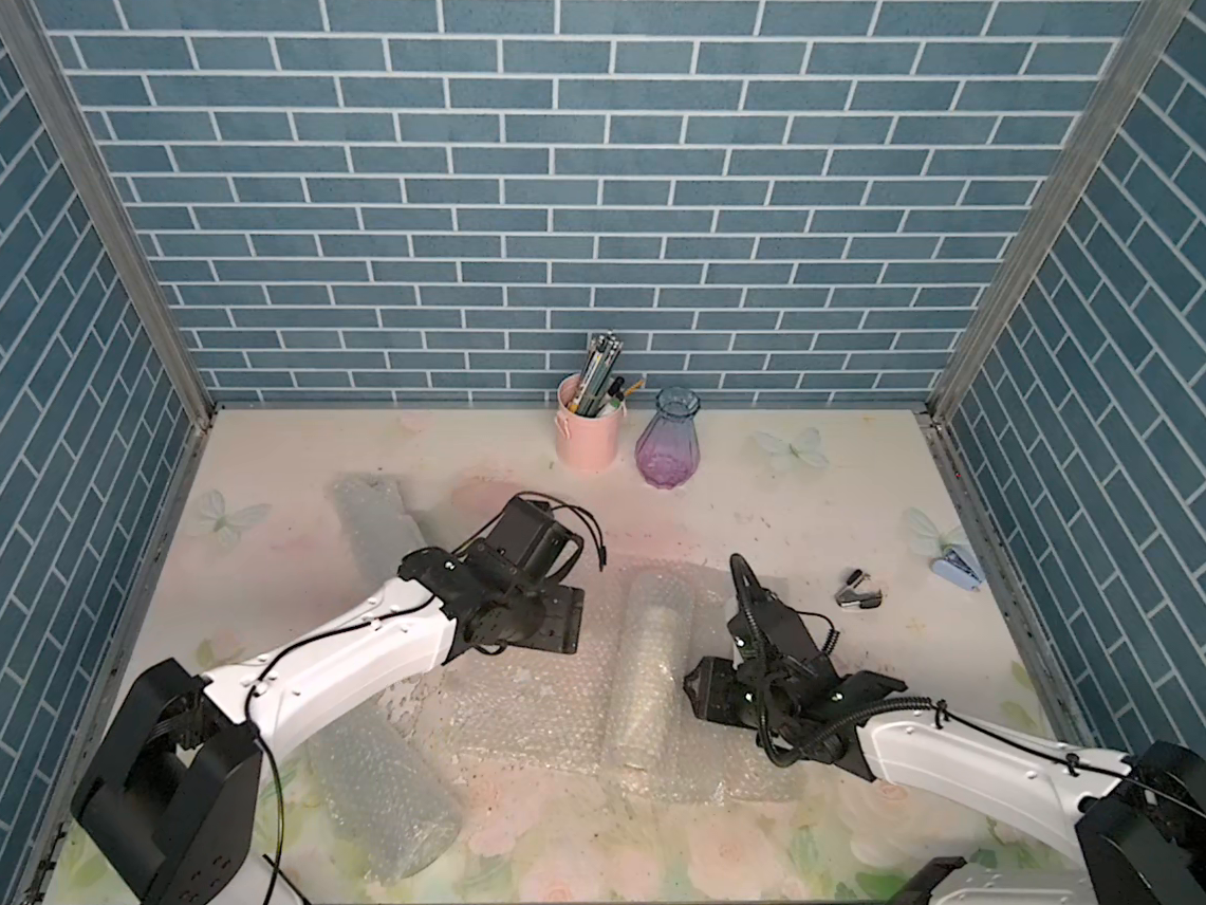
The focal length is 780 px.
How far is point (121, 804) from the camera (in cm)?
45.7
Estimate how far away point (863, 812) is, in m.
0.849
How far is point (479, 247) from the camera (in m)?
1.049
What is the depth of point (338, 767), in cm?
81.2
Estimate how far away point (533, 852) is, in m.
0.821
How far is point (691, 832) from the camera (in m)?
0.835
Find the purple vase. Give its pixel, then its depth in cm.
(669, 444), 107.3 cm
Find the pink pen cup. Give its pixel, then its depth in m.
(587, 442), 1.123 m
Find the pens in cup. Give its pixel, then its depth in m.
(599, 390), 1.101 m
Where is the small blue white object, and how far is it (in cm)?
(958, 566), 103.1 cm
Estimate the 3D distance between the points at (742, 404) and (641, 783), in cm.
65.2
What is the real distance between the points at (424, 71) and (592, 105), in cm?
19.4
